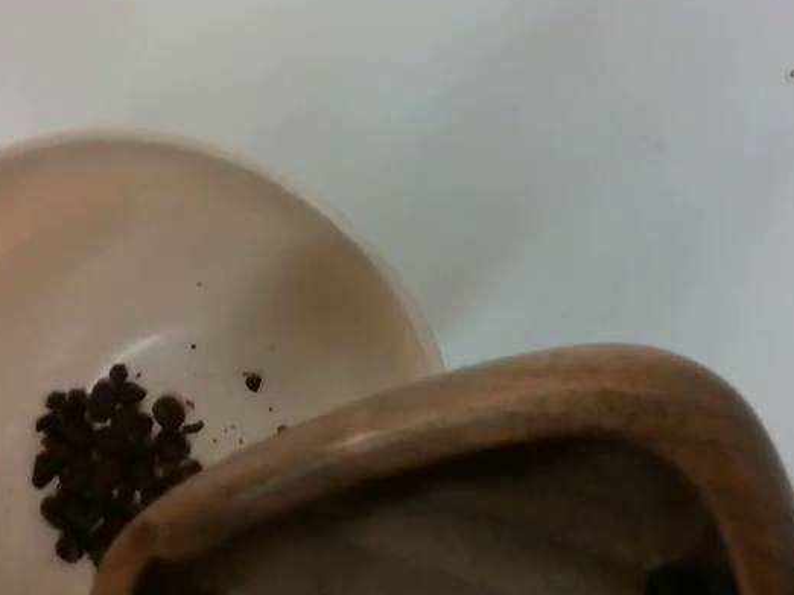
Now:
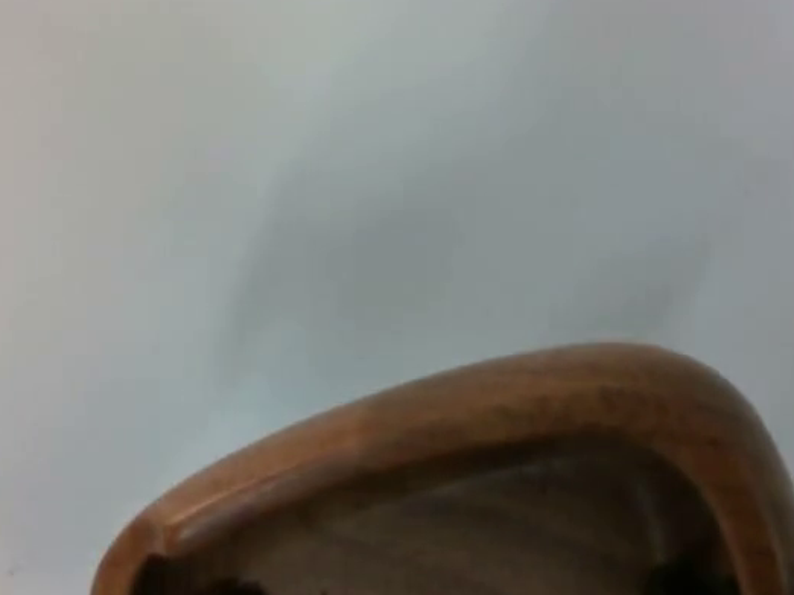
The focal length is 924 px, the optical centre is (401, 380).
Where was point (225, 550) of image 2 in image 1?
moved
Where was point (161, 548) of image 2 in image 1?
moved
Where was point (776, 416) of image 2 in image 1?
out of view
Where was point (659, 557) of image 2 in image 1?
on the gripper
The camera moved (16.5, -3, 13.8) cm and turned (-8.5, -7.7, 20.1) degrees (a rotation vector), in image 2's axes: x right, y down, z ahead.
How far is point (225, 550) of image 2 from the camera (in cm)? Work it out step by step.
In image 1: it moved, so can't triangulate
Depth ≈ 13.4 cm
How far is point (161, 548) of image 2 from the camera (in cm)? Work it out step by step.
In image 1: it moved, so can't triangulate
Depth ≈ 12.9 cm
